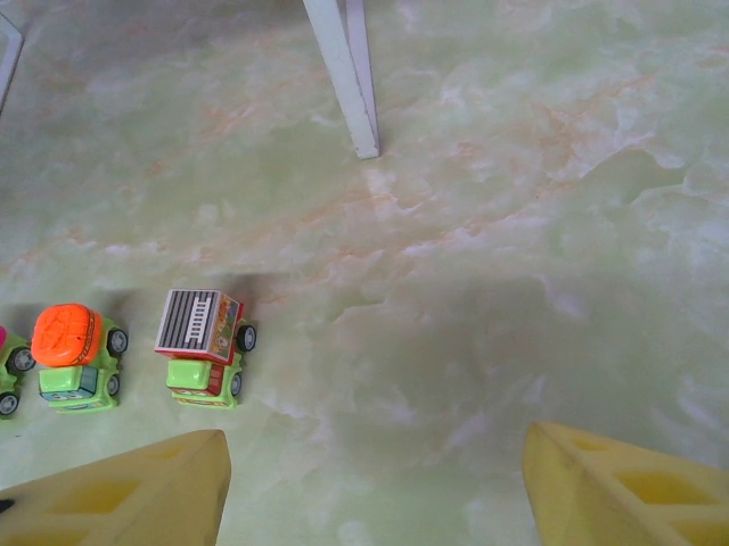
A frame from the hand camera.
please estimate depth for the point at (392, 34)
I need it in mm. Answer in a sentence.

Looking through the camera, the point at (392, 34) is about 287 millimeters away.

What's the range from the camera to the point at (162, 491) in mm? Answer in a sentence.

The camera is separated from the point at (162, 491) by 67 millimeters.

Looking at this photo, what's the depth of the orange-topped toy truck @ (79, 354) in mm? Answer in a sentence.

The distance from the camera to the orange-topped toy truck @ (79, 354) is 204 millimeters.

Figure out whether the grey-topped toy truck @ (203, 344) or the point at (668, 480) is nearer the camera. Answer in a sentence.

In the depth comparison of the point at (668, 480) and the grey-topped toy truck @ (203, 344), the closer one is the point at (668, 480).

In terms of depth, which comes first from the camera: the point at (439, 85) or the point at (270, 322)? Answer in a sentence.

Of the point at (270, 322) and the point at (439, 85), the one nearer the lens is the point at (270, 322).

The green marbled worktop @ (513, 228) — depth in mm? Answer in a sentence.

Relative to the camera, the green marbled worktop @ (513, 228) sits at a depth of 220 millimeters.

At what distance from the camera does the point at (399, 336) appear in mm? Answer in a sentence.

The point at (399, 336) is at a depth of 210 millimeters.

